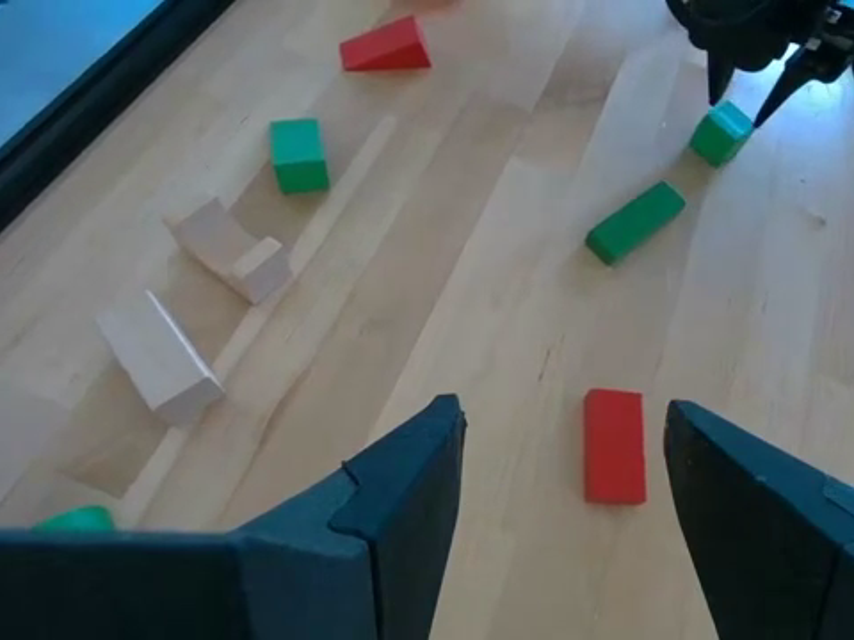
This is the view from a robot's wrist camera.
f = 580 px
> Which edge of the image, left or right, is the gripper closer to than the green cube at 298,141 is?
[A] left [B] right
B
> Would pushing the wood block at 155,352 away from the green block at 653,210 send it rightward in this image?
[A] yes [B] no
B
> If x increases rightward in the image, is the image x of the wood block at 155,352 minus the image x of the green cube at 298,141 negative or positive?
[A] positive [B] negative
B
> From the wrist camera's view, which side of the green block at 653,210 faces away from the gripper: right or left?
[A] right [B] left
A
